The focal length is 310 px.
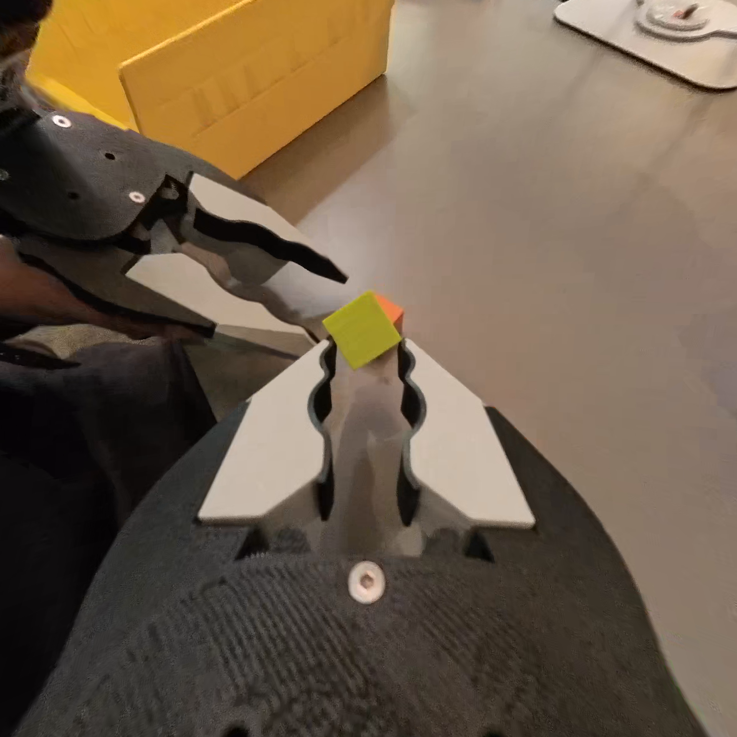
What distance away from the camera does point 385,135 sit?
307 mm

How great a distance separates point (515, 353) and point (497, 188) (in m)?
0.161

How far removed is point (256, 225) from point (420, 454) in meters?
0.162

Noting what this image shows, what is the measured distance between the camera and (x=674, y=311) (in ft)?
0.707

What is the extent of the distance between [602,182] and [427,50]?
27.1 cm

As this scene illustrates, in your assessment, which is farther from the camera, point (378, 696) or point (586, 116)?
point (586, 116)

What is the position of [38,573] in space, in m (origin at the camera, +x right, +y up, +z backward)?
(-0.178, -0.110, -0.167)

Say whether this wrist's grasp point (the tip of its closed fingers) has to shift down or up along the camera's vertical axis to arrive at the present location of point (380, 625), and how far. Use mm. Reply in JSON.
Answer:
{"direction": "down", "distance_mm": 52}

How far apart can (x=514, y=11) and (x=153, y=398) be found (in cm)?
61.6

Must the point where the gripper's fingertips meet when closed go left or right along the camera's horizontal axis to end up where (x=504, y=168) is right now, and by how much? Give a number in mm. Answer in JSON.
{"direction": "right", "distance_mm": 123}

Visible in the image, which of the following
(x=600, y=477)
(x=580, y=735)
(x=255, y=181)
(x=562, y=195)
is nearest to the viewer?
(x=580, y=735)

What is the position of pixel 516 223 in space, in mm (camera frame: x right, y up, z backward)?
(122, 119, -255)

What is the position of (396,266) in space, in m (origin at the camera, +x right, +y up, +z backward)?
(0.022, 0.080, -0.243)

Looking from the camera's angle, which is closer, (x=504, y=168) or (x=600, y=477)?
(x=600, y=477)

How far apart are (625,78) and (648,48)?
58 millimetres

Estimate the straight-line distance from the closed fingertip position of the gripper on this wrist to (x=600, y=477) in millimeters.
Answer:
155

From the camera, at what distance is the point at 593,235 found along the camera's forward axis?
24.5 centimetres

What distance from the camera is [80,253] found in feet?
0.412

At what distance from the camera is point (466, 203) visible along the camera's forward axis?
26.6 cm

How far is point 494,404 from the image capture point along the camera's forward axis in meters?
0.196

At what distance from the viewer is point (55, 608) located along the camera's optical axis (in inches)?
6.60

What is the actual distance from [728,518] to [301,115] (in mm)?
434

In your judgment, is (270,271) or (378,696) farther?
(270,271)

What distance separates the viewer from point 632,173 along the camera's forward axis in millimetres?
270

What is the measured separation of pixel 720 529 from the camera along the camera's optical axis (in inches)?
6.44

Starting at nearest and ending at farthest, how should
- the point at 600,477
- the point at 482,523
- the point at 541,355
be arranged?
the point at 482,523, the point at 600,477, the point at 541,355

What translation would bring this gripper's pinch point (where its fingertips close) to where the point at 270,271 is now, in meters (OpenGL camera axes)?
(-0.067, 0.052, -0.060)
